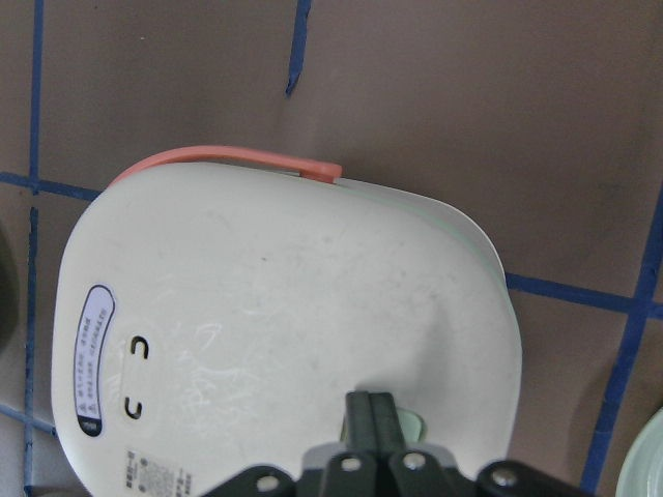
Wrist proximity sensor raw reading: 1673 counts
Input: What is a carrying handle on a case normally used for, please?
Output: Lifting and carrying it
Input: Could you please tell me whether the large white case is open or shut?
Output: Nearly shut
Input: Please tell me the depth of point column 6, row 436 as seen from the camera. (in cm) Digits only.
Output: 49.4
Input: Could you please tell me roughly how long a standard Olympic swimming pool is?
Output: 50 metres
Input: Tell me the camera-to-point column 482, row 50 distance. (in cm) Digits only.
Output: 29.7
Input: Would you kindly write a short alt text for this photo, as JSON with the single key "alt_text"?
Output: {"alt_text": "A white rounded case with a reddish handle on a brown surface marked with blue tape, seen above a black gripper."}
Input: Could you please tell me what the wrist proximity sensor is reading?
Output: The wrist proximity sensor reads 1673 counts.
